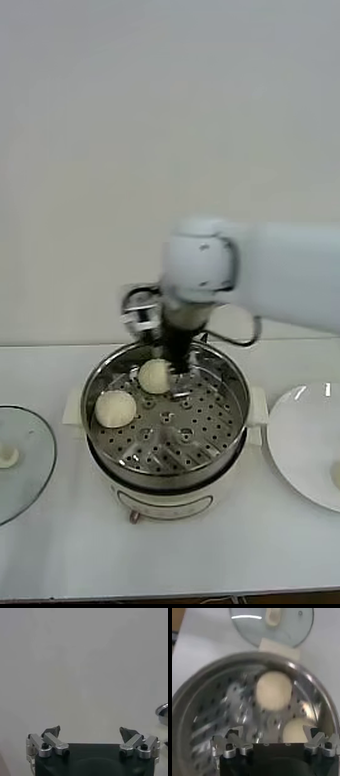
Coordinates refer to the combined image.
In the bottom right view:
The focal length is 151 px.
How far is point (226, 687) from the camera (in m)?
0.306
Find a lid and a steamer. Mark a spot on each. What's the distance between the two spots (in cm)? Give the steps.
Lid: pixel (293, 626), depth ≈ 50.2 cm
Steamer: pixel (188, 706), depth ≈ 27.7 cm
Offset across the image ≈ 34.3 cm
Depth offset = 50.2 - 27.7 = 22.5 cm
Distance = √(offset across the image² + depth offset²) = √(34.3² + 22.5²) = 41.0 cm
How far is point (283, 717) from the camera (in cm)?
32.3
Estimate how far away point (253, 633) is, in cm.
47.6
